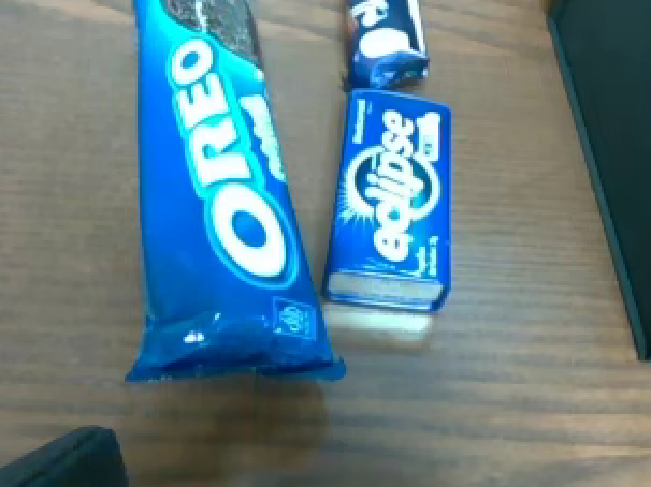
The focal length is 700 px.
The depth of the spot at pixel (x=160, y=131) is 22.0 centimetres.
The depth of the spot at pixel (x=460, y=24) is 31.6 centimetres.
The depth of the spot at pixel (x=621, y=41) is 25.2 centimetres.
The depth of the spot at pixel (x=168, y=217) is 20.5 centimetres.
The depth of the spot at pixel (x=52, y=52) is 28.1 centimetres.
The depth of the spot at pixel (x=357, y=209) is 22.6 centimetres.
